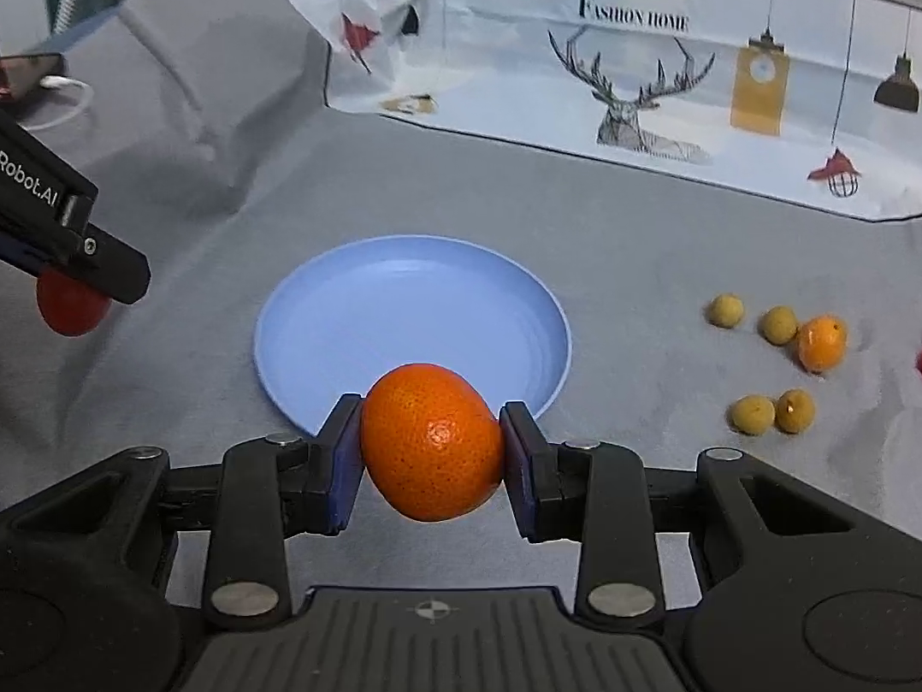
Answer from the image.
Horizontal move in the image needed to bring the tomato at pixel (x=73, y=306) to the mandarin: right.
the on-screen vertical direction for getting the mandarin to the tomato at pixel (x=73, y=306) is up
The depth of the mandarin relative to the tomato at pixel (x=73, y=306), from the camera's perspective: closer.
